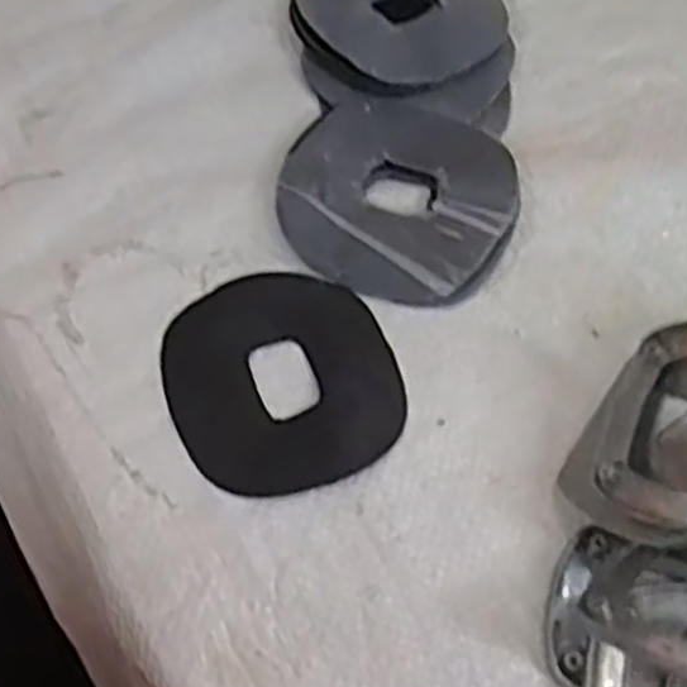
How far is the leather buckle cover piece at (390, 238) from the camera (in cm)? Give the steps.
Edge pixels: (276, 203), (519, 203)
Real size ≈ 9.0 cm
Size in the image = 519 - 276 = 243 px
Focal length ≈ 960 px
Depth = focal length · real size / size in the image = 960 · 9.0 / 243 = 35.6 cm
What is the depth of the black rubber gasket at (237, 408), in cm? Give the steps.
Edge pixels: (161, 381), (404, 382)
Real size ≈ 8.2 cm
Size in the image = √((404 - 161)² + (382 - 381)²) = 243 px
Depth = focal length · real size / size in the image = 960 · 8.2 / 243 = 32.4 cm
